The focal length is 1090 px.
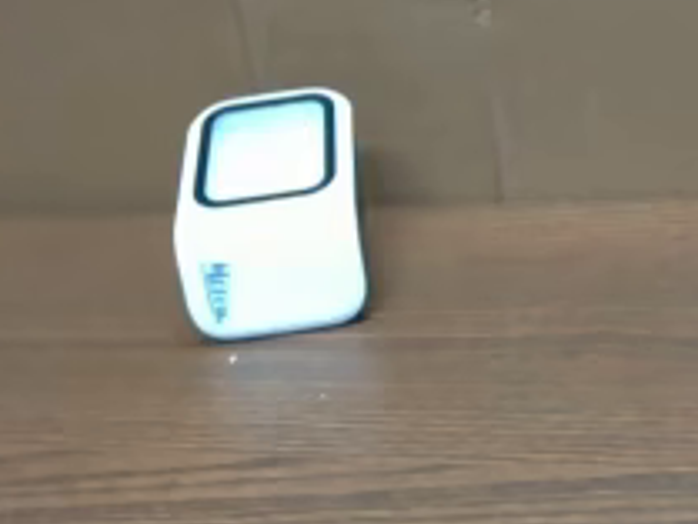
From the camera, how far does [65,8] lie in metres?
0.698

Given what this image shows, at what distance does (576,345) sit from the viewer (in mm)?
485

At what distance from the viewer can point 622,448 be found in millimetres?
410

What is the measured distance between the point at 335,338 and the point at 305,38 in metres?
0.205

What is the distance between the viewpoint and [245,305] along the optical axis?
0.536 metres

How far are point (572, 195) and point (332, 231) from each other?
17.9 centimetres

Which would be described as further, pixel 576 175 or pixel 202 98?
pixel 202 98

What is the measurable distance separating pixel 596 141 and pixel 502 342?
0.167 meters

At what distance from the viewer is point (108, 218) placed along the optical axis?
73.9cm

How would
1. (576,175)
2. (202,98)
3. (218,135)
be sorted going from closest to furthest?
1. (218,135)
2. (576,175)
3. (202,98)

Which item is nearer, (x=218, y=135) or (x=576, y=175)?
(x=218, y=135)

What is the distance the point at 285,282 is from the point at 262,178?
0.057m

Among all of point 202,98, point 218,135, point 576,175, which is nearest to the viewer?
point 218,135

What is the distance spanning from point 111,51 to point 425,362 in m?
0.327

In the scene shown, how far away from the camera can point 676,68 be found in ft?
1.879

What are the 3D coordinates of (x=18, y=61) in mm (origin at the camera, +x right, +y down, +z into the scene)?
(-211, -130, 731)

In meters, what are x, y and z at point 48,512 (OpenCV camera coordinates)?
(-0.117, 0.099, 0.448)

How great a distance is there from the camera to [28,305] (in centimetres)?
63.8

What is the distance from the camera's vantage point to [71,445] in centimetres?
49.3

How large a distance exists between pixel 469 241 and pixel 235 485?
223mm

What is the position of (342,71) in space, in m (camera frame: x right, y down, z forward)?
(-0.002, -0.113, 0.647)

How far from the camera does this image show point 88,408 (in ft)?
1.696
